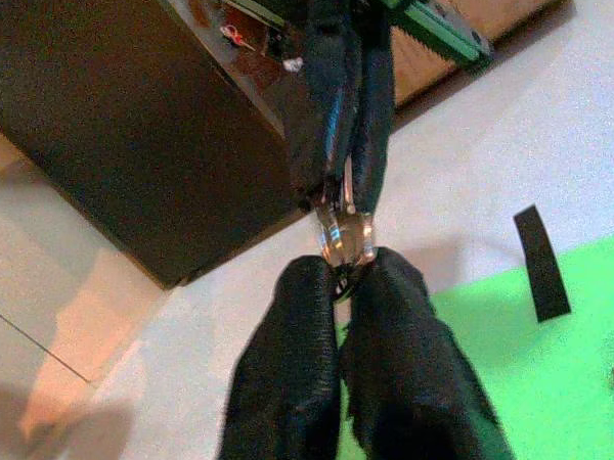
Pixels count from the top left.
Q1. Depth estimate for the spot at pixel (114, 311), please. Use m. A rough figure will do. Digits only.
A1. 0.83

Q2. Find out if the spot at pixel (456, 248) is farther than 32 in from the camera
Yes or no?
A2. no

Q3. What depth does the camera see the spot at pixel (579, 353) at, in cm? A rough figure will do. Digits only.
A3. 20

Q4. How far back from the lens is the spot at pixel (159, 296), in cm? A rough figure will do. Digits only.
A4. 90

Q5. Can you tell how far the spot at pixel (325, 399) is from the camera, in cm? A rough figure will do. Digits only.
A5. 6

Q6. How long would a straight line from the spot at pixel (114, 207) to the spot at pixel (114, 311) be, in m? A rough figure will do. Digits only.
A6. 0.21

